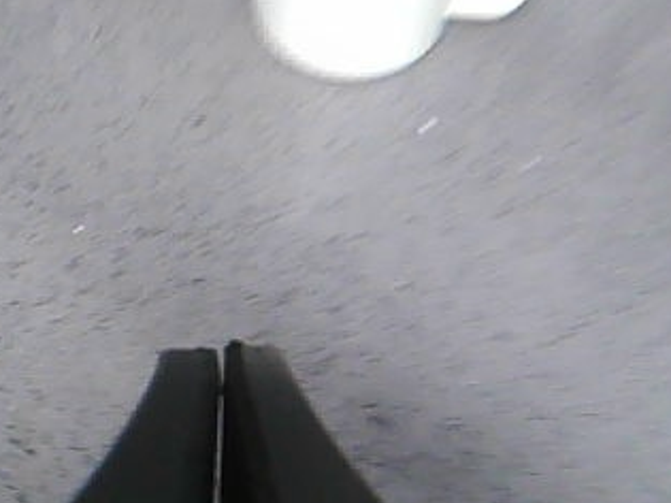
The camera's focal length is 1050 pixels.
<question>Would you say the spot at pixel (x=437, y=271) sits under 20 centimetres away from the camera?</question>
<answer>No</answer>
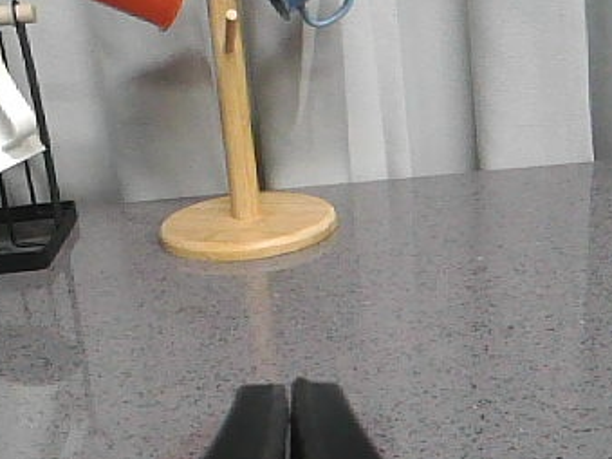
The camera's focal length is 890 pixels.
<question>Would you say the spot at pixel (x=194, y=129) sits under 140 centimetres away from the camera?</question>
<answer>Yes</answer>
